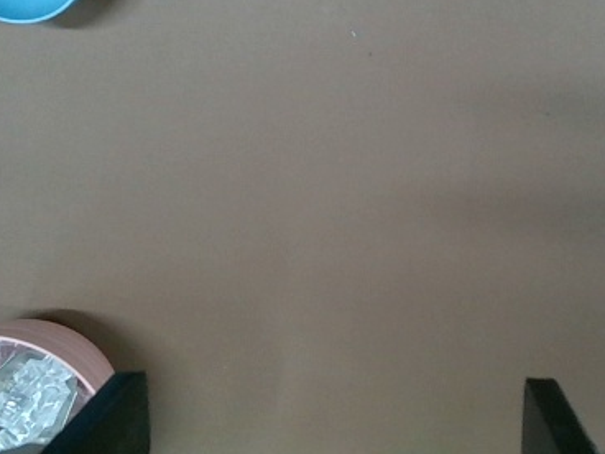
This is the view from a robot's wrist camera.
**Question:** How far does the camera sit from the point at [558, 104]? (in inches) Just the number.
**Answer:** 21.7

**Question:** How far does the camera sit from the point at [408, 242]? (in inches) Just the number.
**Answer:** 24.1

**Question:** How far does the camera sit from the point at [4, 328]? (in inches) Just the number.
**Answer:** 25.1

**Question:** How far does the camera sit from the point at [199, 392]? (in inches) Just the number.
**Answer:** 27.5

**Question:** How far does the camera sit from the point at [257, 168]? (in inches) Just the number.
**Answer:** 23.9

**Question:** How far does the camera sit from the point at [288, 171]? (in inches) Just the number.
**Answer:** 23.8

